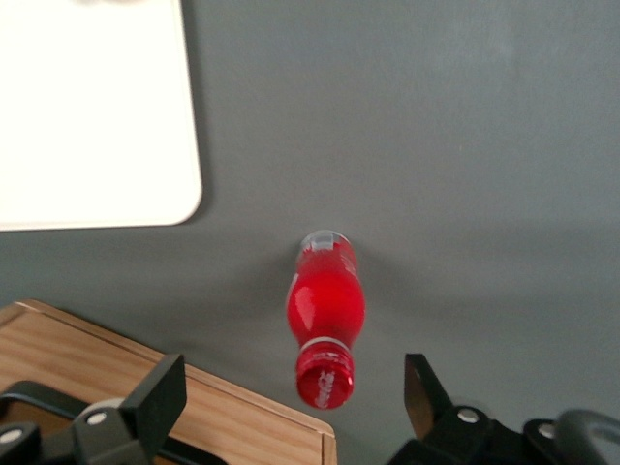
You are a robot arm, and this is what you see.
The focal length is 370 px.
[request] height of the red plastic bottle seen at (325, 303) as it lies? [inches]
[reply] Its top is 6.9 inches up.
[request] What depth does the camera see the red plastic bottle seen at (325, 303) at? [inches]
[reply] 8.4 inches, roughly.
